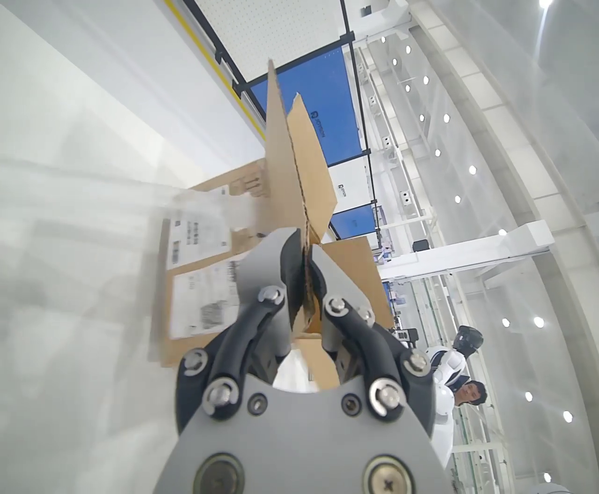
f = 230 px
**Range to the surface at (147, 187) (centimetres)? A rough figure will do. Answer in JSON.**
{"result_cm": 32}

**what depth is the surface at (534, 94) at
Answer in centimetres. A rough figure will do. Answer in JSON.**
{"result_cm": 331}

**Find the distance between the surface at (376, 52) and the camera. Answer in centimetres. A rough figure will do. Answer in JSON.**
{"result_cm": 668}

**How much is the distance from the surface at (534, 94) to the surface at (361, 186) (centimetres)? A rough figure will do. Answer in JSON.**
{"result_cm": 331}

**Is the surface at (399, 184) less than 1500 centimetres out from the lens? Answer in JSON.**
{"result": true}

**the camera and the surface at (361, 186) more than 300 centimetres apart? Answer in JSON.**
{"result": true}

